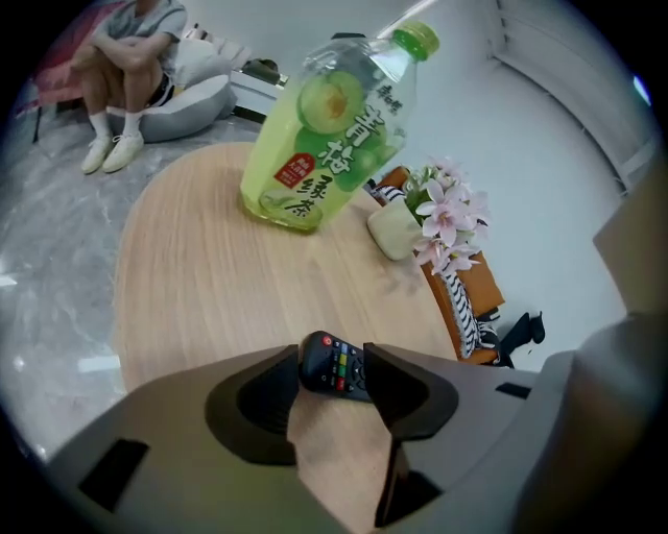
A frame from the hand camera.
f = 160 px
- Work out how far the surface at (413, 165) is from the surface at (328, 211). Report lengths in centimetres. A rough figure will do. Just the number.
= 210
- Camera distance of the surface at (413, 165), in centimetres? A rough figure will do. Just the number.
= 156
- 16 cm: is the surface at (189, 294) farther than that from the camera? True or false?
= False.
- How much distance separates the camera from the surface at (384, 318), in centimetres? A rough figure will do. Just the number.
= 20
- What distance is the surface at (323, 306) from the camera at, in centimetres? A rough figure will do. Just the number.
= 15
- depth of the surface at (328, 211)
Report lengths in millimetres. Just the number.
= 146
